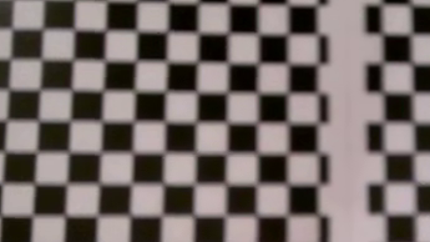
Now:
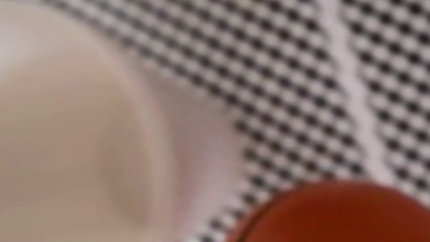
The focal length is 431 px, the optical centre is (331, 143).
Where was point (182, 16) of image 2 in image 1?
out of view
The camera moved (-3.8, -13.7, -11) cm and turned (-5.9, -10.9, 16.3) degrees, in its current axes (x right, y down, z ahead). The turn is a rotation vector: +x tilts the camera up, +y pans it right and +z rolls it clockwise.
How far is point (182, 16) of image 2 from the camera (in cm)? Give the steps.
In image 1: out of view, so can't triangulate
Estimated depth ≈ 20.9 cm
